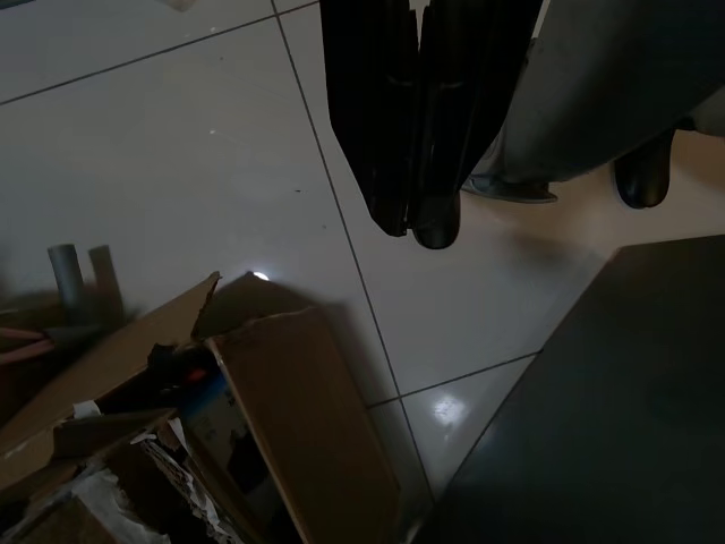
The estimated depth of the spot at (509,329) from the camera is 638mm.
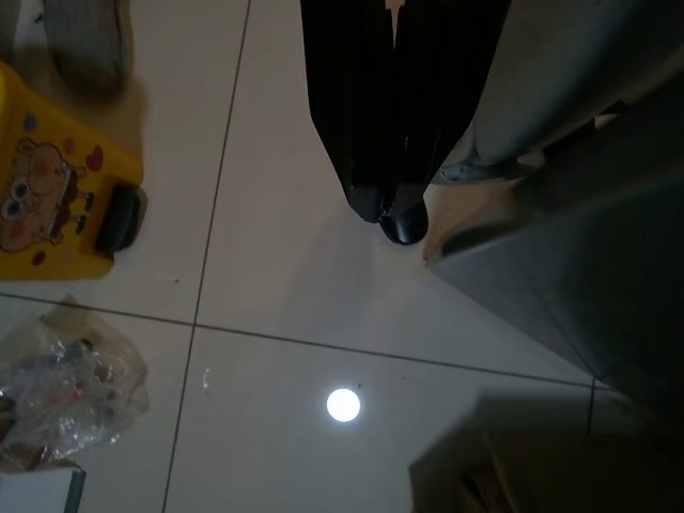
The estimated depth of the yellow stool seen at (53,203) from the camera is 480mm.
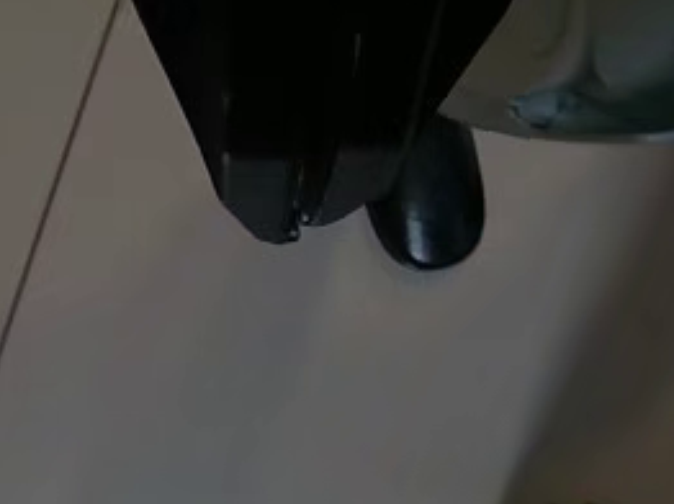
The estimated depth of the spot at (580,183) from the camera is 669mm.
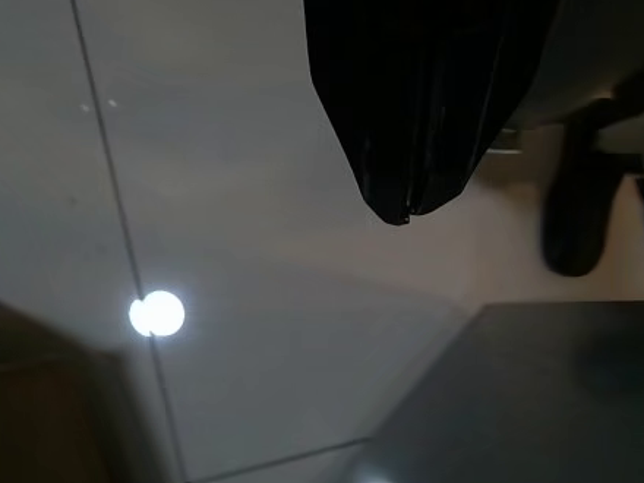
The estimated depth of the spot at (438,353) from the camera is 627mm.
